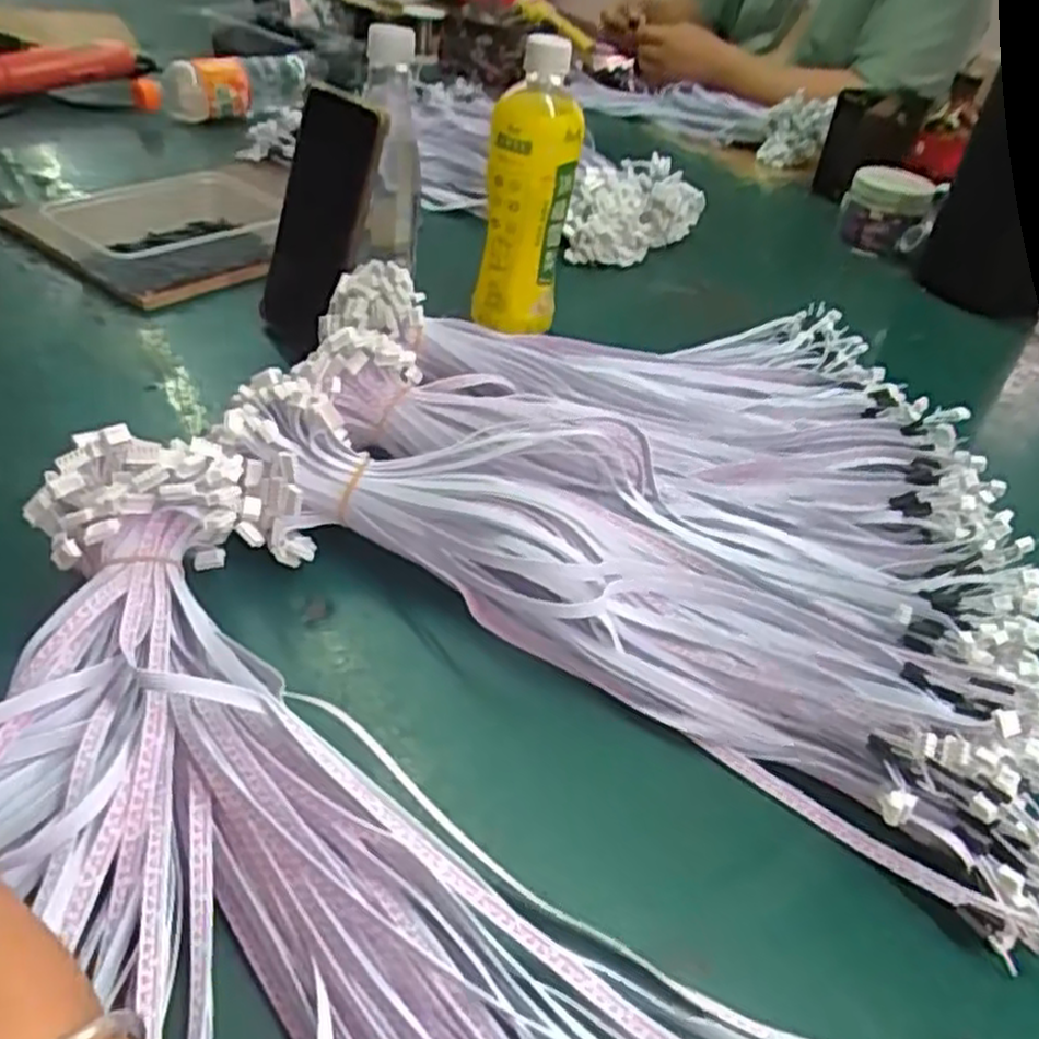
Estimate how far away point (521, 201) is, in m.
0.609
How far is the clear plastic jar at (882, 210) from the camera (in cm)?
90.4
